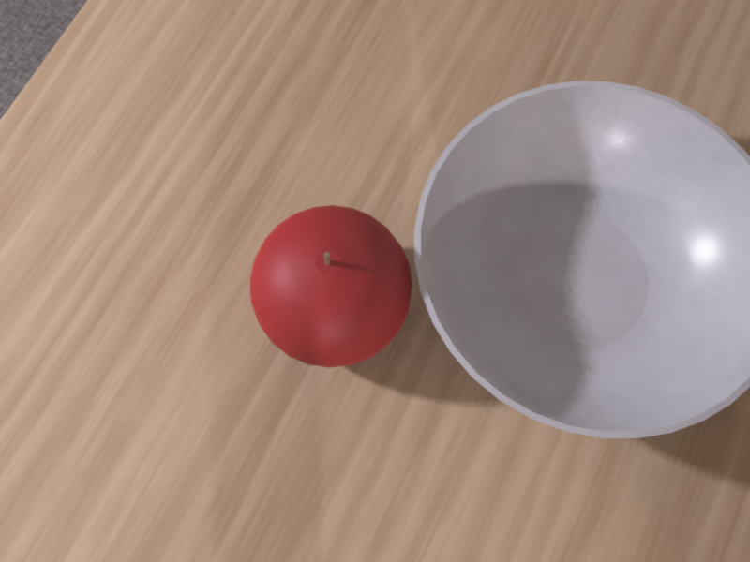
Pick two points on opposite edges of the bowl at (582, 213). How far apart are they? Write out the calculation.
Actual span: about 17.6 cm
Edge pixels: (582, 81), (582, 434)
Span in the image = 434 - 81 = 353 px
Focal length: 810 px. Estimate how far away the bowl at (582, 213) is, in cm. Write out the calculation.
Depth = focal length * actual span / span in the image = 810 * 17.6 / 353 = 40.4 cm
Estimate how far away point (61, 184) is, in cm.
44.7
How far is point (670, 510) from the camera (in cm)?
39.6
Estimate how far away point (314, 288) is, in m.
0.356
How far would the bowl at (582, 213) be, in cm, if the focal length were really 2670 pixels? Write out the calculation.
Depth = focal length * actual span / span in the image = 2670 * 17.6 / 353 = 133.1 cm
